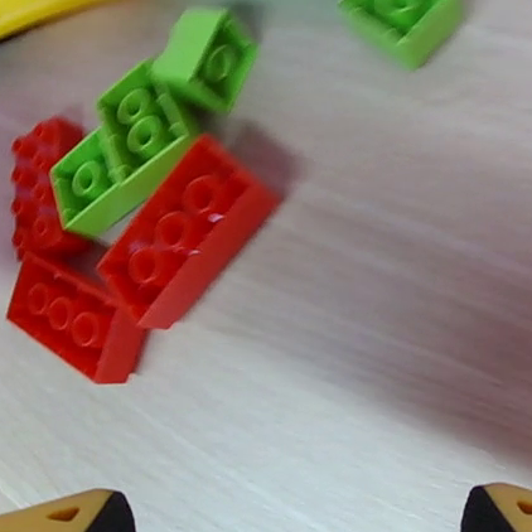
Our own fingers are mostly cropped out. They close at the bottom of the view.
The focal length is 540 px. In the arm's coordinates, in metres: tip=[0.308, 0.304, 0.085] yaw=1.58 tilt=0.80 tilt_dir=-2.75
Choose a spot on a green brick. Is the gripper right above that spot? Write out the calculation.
Green brick: pixel (405, 9)
Going straight down, the gripper lands at: (385, 463)
Offset right in the picture ≈ 0.022 m
Offset up in the picture ≈ 0.147 m
Picture right, in the arm's axes = (cos(yaw), sin(yaw)) = (cos(1.58), sin(1.58)) = (-0.009, 1.000)
Picture up, in the arm's axes = (-sin(yaw), cos(yaw)) = (-1.000, -0.009)
Move = offset right × picture right + offset up × picture up = 0.022 × (-0.009, 1.000) + 0.147 × (-1.000, -0.009) = (-0.147, 0.021) m
Target = tip + move = (0.308, 0.304) + (-0.147, 0.021) = (0.161, 0.325) m
Distance to move = √((-0.147)² + 0.021²) = 0.148 m
Lined up (within 0.02 m)? 0.148 ≥ 0.02, so no
